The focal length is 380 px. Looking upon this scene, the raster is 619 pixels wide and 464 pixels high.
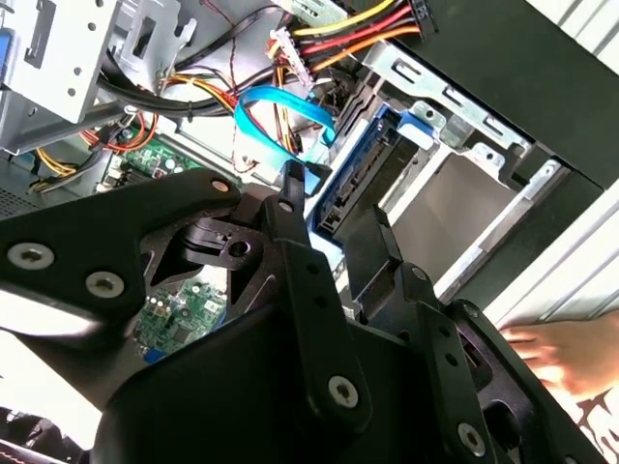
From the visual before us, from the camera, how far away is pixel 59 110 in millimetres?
171

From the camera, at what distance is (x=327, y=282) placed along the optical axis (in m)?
0.089

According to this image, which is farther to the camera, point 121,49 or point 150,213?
point 121,49

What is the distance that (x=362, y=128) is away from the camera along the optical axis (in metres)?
0.185

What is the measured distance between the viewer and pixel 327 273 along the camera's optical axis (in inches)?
3.64

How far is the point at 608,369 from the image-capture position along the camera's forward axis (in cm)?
37.3

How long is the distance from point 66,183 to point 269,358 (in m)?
0.341

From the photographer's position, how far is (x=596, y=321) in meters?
0.391

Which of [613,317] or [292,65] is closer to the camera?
[292,65]

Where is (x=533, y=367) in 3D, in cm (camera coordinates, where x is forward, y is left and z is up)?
(37.6, -22.4, -13.7)

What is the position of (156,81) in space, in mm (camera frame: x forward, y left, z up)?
(263, 105, 103)

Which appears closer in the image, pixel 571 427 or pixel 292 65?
pixel 571 427

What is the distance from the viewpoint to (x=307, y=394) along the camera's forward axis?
6.2cm

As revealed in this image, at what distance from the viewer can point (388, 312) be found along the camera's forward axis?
4.52 inches

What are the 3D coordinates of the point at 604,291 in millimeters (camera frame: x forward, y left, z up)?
(388, -304, -63)

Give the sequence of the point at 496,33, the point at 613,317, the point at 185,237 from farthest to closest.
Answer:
the point at 613,317 → the point at 496,33 → the point at 185,237

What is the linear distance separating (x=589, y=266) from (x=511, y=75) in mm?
320

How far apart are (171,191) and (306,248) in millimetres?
37

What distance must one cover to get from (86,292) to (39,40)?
6.03 inches

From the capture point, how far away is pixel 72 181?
13.84 inches

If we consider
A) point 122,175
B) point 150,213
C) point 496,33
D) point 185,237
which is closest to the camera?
point 150,213

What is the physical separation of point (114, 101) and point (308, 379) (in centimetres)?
29.0

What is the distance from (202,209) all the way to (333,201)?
0.355 ft
